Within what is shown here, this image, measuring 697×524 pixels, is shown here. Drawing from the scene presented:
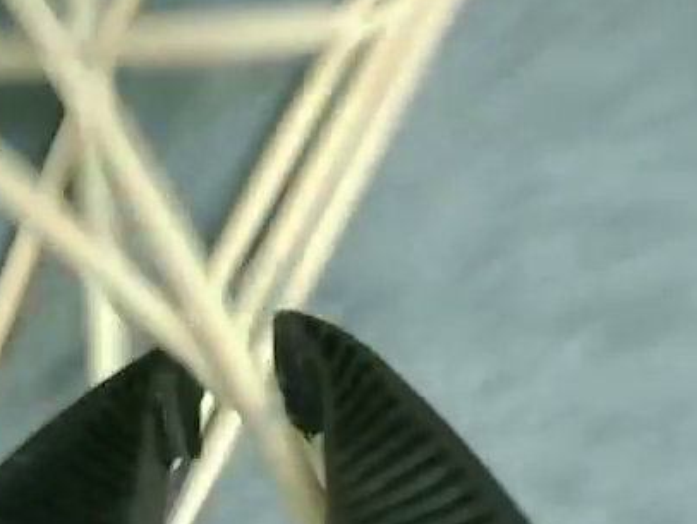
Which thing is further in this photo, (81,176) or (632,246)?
(632,246)

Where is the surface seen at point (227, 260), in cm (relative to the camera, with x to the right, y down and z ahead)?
(-2.5, 0.0, 15.6)

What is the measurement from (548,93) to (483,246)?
3.6 centimetres

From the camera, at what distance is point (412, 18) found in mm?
157

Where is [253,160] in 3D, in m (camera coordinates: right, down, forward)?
(-0.019, -0.021, 0.157)

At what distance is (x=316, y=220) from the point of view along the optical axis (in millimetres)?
160

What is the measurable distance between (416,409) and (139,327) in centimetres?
7.0

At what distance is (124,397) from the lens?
0.107 meters

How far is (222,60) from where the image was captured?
152 millimetres

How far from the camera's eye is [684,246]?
0.182 metres

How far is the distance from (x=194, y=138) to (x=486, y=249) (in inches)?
2.65

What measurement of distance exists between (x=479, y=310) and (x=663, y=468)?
0.060 meters

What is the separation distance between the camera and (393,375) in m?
0.115

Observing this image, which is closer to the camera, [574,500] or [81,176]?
[81,176]

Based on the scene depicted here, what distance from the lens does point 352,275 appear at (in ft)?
0.543

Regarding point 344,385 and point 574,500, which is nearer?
point 344,385

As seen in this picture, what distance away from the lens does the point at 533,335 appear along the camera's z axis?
6.97 inches

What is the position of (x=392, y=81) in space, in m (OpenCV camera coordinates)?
(0.009, -0.037, 0.159)

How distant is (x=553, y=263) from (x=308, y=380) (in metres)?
0.078

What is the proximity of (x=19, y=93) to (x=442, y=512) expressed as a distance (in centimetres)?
11.0

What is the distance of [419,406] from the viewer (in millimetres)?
109

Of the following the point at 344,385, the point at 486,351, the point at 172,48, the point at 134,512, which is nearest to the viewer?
the point at 134,512

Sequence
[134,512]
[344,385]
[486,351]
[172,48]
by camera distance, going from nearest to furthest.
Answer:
[134,512]
[344,385]
[172,48]
[486,351]
